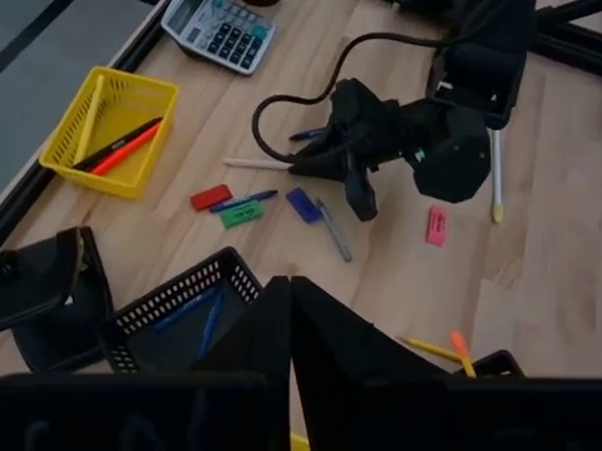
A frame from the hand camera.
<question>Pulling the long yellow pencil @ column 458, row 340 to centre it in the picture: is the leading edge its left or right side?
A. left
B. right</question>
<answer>A</answer>
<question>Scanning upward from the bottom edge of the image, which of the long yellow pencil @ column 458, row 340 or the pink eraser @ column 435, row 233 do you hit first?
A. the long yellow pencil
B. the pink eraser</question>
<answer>A</answer>
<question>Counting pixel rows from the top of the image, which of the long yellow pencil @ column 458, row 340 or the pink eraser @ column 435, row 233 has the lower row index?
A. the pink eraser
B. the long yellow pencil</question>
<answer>A</answer>
